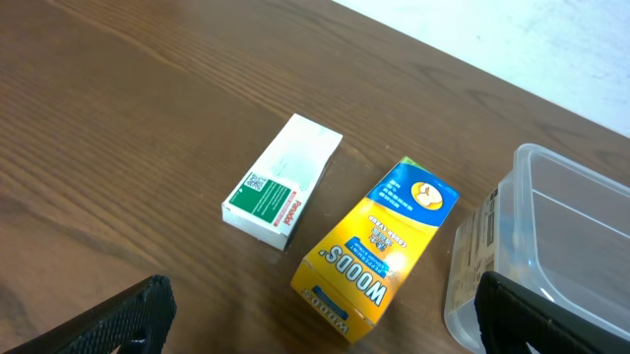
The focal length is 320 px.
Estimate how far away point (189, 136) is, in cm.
28.4
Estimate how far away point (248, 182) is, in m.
0.238
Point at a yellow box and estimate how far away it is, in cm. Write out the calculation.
Position in the image: (355, 268)
Opposite edges: (340, 221), (409, 270)
Span in the image = √((409 - 340)² + (270 - 221)²) = 85 px
Physical span ≈ 5.4 cm
Distance = focal length · physical span / span in the image = 320 · 5.4 / 85 = 20.3 cm
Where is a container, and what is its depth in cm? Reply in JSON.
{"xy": [545, 232], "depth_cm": 24.0}
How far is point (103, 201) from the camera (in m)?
0.226
